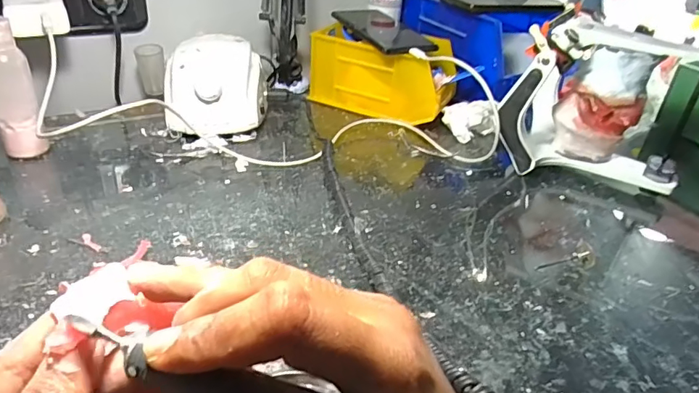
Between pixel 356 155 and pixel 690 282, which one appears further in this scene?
pixel 356 155

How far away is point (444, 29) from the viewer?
0.699 metres

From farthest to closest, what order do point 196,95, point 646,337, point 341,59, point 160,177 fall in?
1. point 341,59
2. point 196,95
3. point 160,177
4. point 646,337

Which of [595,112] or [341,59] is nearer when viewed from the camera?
[595,112]

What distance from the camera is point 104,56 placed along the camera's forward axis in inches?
23.18

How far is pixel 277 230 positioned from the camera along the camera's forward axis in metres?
0.417

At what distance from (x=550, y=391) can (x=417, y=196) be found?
219 mm

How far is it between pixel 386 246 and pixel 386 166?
0.455ft

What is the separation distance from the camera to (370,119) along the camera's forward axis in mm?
603

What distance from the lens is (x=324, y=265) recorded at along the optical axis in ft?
1.270

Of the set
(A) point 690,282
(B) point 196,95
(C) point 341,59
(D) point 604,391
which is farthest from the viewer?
(C) point 341,59

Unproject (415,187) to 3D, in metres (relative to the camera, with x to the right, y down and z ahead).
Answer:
(0.065, -0.009, 0.495)

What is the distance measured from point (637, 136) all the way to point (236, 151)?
2.067 feet

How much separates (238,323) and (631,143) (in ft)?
2.693

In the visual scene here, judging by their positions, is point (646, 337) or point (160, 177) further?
point (160, 177)

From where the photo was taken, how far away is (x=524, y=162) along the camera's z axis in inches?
20.63

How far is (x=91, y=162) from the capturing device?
1.587 ft

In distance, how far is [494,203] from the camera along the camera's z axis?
19.48 inches

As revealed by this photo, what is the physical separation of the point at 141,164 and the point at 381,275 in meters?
0.281

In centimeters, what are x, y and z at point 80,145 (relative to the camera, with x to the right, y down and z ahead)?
(-27.3, -5.2, 50.6)

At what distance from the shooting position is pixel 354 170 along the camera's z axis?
0.514m

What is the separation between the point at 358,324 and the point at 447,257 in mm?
269

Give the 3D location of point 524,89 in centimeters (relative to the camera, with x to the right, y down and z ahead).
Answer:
(16.5, -10.1, 47.1)
